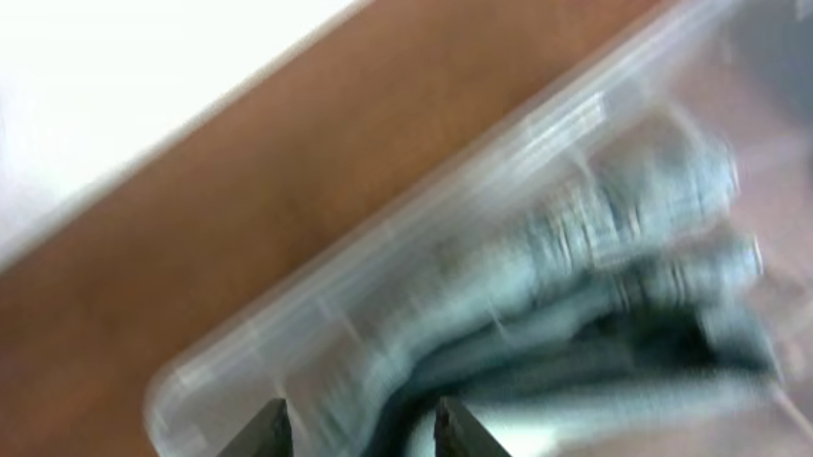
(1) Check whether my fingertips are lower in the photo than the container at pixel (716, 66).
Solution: yes
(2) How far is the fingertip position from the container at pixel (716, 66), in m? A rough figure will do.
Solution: 0.39m
